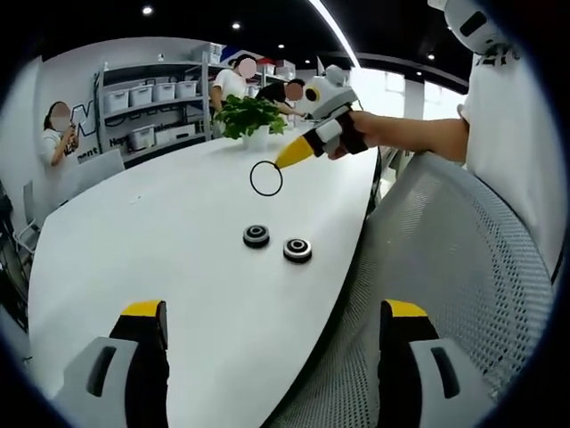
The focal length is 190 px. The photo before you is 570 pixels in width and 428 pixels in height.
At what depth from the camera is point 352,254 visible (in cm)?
28.2

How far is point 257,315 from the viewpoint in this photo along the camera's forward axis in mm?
196

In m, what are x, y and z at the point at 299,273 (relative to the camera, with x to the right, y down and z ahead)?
(0.024, 0.076, 0.252)

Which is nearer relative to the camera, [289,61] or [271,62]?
[271,62]

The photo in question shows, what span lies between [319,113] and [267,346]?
32.4 centimetres

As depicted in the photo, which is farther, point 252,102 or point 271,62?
point 271,62

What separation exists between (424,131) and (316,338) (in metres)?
0.35

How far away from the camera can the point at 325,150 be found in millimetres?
266

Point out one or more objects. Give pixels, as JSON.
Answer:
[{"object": "mesh chair", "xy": [445, 267]}, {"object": "ring", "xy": [266, 178]}]

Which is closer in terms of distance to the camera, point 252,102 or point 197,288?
point 197,288

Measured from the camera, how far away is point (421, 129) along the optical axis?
0.757 ft

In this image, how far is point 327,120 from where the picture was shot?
0.22 m

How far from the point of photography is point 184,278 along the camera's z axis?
23.5 centimetres

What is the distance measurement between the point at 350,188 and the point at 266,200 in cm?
24.1

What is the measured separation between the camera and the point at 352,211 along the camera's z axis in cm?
39.6

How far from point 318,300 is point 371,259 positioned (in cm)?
11.5

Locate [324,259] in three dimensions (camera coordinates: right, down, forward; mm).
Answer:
(64, 63, 274)

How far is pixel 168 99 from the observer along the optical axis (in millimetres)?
1627
